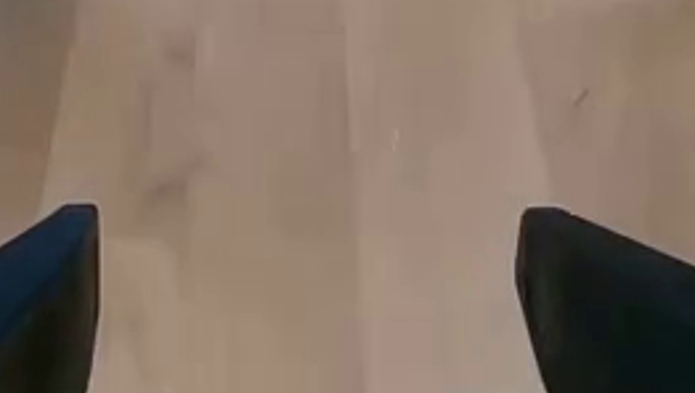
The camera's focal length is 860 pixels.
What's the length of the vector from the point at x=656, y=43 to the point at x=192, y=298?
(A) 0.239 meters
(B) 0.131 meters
B
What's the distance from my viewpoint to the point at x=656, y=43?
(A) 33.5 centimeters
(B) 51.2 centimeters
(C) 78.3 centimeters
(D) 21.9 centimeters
D
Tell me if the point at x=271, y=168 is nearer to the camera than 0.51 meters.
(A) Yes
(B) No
A
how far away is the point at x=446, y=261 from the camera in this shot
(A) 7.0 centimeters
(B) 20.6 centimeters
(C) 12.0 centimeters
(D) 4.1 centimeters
B
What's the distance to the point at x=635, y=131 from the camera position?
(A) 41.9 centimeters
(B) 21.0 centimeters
B
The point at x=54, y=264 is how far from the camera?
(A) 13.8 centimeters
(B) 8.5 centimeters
B
